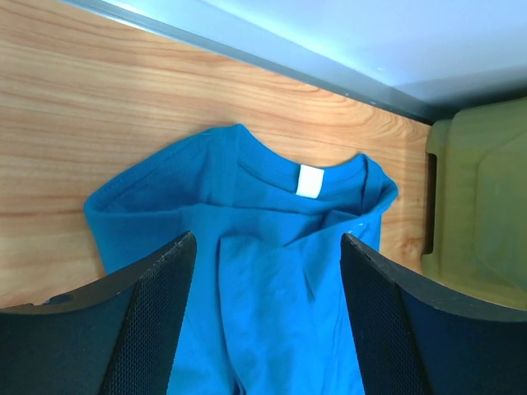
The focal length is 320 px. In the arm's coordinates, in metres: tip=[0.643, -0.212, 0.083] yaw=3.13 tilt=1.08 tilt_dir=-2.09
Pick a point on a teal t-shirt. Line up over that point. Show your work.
Teal t-shirt: pixel (266, 329)
Where the gripper would land: (212, 236)
Error right in the image ≈ 0.041 m
Error up in the image ≈ -0.063 m
Image right, in the arm's axes = (cos(yaw), sin(yaw)) = (cos(3.13), sin(3.13)) = (-1.000, 0.012)
Image up, in the arm's axes = (-sin(yaw), cos(yaw)) = (-0.012, -1.000)
Move = error right × image right + error up × image up = 0.041 × (-1.000, 0.012) + (-0.063) × (-0.012, -1.000) = (-0.040, 0.063) m
Target = tip + move = (0.643, -0.212) + (-0.040, 0.063) = (0.603, -0.149) m
Length of the move = √((-0.040)² + 0.063²) = 0.075 m
Lined up before the move (within 0.02 m)? 0.075 ≥ 0.02, so no
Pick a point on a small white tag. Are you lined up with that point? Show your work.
Small white tag: pixel (311, 176)
Where the gripper would land: (212, 236)
Error right in the image ≈ 0.091 m
Error up in the image ≈ 0.040 m
Image right, in the arm's axes = (cos(yaw), sin(yaw)) = (cos(3.13), sin(3.13)) = (-1.000, 0.012)
Image up, in the arm's axes = (-sin(yaw), cos(yaw)) = (-0.012, -1.000)
Move = error right × image right + error up × image up = 0.091 × (-1.000, 0.012) + 0.040 × (-0.012, -1.000) = (-0.091, -0.039) m
Target = tip + move = (0.643, -0.212) + (-0.091, -0.039) = (0.552, -0.251) m
Length of the move = √((-0.091)² + (-0.039)²) = 0.099 m
Lined up (within 0.02 m)? 0.099 ≥ 0.02, so no
